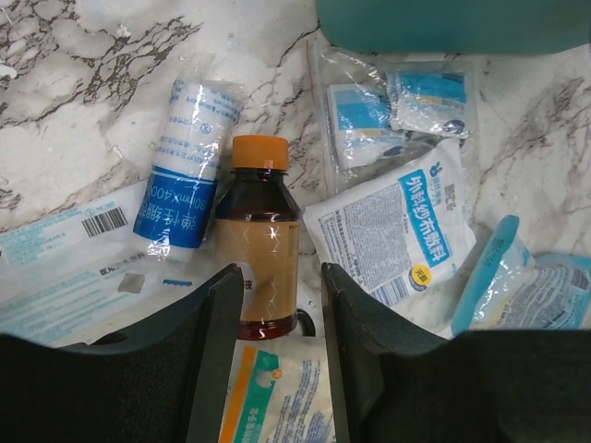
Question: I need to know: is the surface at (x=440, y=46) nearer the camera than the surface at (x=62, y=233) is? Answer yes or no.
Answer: No

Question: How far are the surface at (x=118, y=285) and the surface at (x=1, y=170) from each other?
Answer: 7.5 cm

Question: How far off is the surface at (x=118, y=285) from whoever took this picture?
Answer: 18.6 cm

